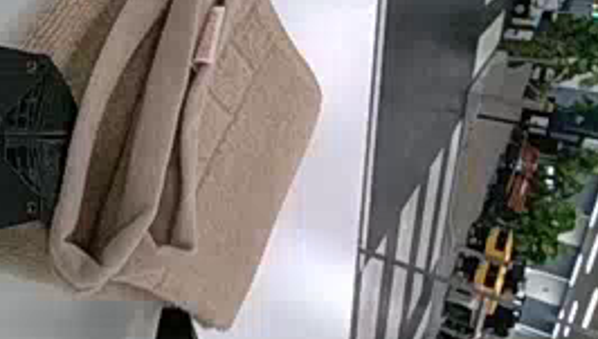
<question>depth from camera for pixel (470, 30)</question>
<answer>Approx. 5.64 m.</answer>
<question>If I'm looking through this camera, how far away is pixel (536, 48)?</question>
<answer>Approx. 8.12 m.</answer>
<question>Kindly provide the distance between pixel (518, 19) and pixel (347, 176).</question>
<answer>Approx. 9.04 m.</answer>
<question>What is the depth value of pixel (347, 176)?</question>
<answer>Approx. 0.57 m.</answer>
